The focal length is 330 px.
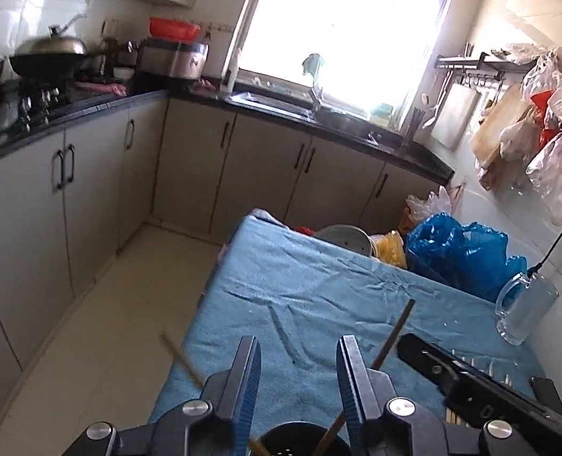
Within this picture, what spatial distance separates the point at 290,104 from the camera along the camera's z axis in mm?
1751

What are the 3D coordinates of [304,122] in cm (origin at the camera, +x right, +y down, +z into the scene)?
(10.4, -48.7, 144.0)

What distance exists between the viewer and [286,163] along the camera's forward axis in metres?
1.508

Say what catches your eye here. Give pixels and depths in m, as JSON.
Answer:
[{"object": "blue cloth", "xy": [302, 293], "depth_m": 0.492}]

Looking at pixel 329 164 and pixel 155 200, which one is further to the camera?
pixel 155 200

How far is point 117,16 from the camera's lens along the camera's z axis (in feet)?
4.405

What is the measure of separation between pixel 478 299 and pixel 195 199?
1381 millimetres

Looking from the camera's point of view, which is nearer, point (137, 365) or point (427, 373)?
point (427, 373)

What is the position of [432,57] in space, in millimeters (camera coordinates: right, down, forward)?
(884, -1054, 1618)

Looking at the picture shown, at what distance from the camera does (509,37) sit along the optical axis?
1.077m

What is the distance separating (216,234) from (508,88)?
156.8 centimetres

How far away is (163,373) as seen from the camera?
3.270 feet

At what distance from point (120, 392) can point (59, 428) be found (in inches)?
10.22

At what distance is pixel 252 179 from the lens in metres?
1.564

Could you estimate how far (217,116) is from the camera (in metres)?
1.442

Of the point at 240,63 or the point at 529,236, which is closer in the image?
the point at 529,236

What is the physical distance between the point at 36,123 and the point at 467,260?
1.246m

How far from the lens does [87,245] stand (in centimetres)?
110.0
